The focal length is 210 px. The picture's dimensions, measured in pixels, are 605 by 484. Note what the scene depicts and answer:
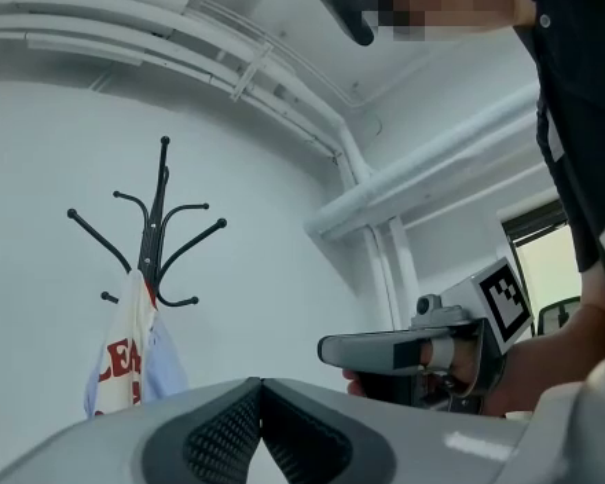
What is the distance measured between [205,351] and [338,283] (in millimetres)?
1104

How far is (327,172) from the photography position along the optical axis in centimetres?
207.6

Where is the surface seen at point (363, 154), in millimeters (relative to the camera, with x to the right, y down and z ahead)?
(518, -729, 1725)

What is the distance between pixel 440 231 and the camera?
1.391m

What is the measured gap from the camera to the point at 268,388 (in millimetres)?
84

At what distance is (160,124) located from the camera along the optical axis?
1.022 metres

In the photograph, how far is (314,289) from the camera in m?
1.347

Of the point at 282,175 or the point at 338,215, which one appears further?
the point at 282,175

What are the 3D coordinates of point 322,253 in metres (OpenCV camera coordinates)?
(0.151, 0.086, 1.576)

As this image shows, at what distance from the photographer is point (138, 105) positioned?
3.152ft

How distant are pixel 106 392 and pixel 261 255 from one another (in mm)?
1004

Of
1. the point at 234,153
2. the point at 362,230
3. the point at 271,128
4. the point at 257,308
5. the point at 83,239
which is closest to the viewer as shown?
the point at 83,239

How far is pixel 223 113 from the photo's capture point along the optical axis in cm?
147.7

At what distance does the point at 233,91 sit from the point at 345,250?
4.872 ft

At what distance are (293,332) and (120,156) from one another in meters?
1.318

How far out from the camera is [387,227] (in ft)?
4.829

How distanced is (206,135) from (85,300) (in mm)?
1221

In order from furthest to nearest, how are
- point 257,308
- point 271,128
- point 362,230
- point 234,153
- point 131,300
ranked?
point 271,128 > point 362,230 > point 234,153 > point 257,308 > point 131,300

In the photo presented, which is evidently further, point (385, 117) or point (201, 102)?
point (385, 117)

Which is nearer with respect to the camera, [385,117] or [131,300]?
[131,300]

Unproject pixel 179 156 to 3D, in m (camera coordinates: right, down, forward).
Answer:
(-0.672, -0.518, 1.029)

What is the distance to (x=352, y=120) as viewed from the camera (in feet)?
6.244

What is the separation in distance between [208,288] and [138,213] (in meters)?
0.468
